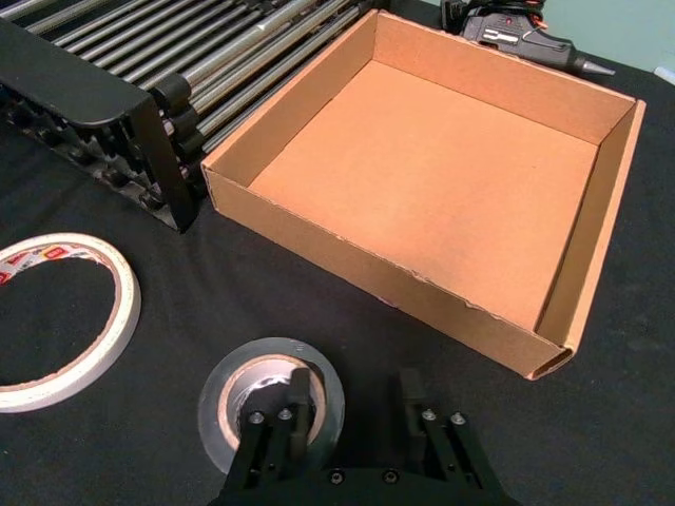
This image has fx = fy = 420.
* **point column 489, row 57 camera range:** 11.5 in
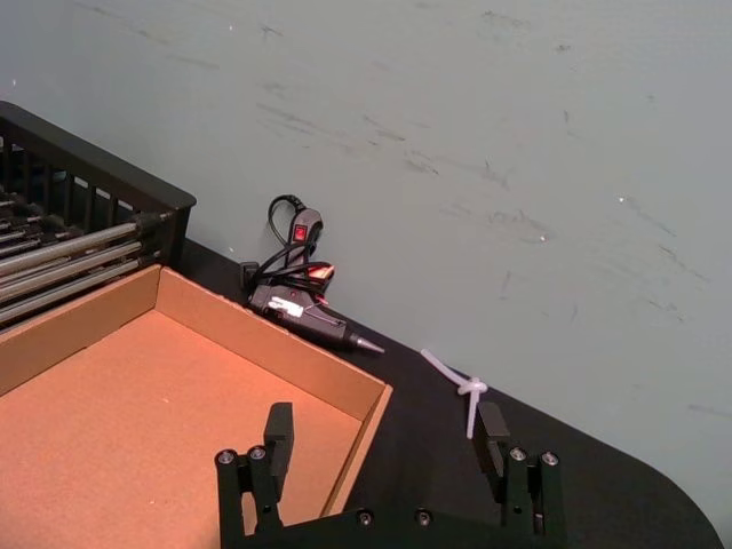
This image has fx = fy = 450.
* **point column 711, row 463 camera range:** 15.3 in
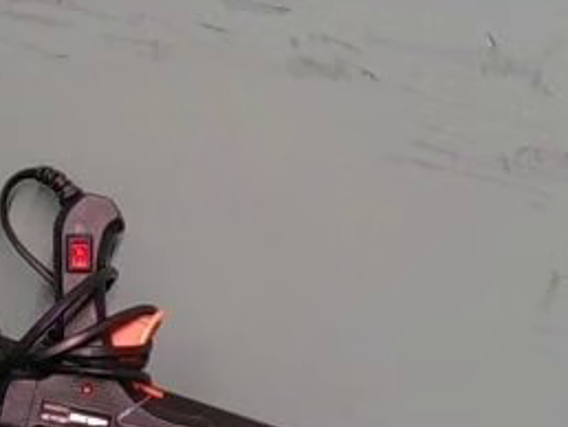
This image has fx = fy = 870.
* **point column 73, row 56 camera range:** 13.3 in
